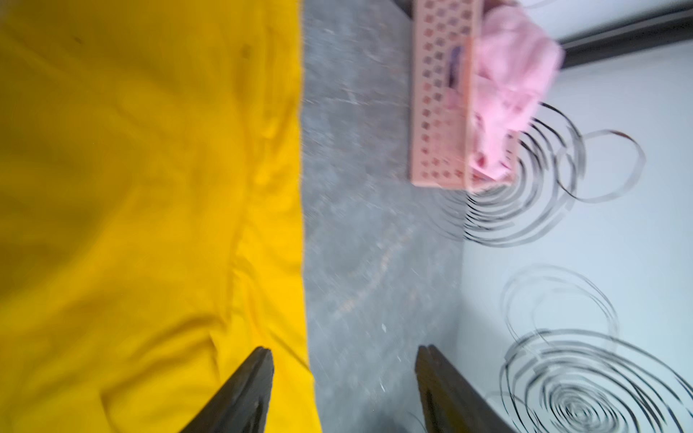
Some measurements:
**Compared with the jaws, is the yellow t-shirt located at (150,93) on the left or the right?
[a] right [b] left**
[b]

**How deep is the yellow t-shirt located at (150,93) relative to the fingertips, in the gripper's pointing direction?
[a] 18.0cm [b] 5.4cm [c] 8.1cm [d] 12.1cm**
[c]

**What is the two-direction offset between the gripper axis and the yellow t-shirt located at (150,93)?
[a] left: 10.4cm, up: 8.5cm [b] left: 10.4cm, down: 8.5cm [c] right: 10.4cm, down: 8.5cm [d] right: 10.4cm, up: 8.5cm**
[a]

